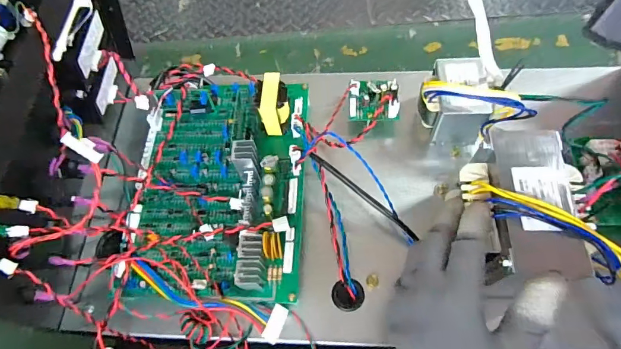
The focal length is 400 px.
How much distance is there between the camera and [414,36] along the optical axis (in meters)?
1.024

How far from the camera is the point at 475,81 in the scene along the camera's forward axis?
39.5 centimetres

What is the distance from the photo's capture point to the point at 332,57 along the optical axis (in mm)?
1011

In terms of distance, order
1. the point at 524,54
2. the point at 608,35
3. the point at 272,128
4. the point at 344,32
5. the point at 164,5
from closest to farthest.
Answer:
the point at 608,35, the point at 272,128, the point at 524,54, the point at 344,32, the point at 164,5

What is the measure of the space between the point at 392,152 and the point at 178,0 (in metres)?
0.972

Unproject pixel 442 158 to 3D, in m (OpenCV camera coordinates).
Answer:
(0.142, -0.018, 0.431)

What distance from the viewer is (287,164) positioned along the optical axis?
0.413 meters

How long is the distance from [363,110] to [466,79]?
107 millimetres

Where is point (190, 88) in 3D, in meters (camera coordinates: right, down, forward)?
(-0.133, -0.096, 0.443)

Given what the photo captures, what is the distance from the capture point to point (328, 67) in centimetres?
101.4

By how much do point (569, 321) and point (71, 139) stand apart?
44.4cm

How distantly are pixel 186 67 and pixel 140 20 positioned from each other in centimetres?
82.9

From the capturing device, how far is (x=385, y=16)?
105.5cm

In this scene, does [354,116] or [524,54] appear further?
[524,54]

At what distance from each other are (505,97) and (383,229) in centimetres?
16.6

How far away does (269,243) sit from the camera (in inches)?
14.00

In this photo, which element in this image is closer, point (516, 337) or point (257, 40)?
point (516, 337)

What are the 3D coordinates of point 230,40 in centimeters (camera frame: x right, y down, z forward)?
(-21.8, -36.4, 107.8)

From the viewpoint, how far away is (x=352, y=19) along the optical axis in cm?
105.4

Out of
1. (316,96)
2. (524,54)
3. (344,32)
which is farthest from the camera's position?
(344,32)

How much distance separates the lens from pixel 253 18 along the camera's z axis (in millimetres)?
1108

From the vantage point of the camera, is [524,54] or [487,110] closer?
[487,110]

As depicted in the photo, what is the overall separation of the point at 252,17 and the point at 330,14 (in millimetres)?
220
